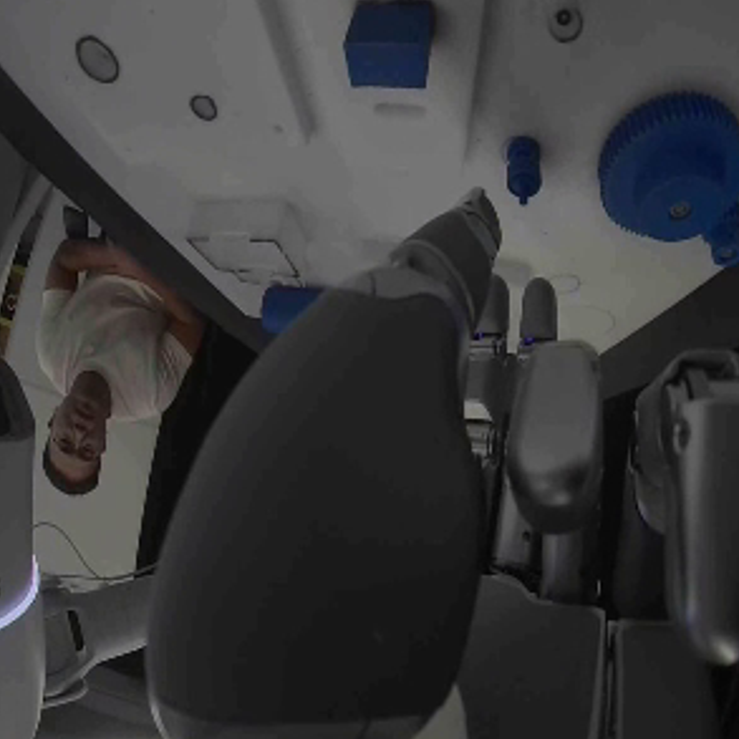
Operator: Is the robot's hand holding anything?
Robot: No, the hand does not appear to be holding anything.
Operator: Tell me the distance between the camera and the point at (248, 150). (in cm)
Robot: Somewhere near 14.8 cm.
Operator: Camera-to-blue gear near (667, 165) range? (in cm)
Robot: 7.8 cm from the camera.
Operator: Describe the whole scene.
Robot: A dark robotic hand reaches over a pale work surface that has several blue parts on it, including a large toothed wheel and a block. The view is upside down, and a person in a light T-shirt can be seen off to the left. The picture is dim overall.
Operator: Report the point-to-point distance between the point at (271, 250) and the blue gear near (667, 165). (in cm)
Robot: Estimated: 19.6 cm.
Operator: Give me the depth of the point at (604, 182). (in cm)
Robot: Around 10.4 cm.
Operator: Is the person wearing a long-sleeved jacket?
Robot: No, the person is wearing a light short-sleeved T-shirt.
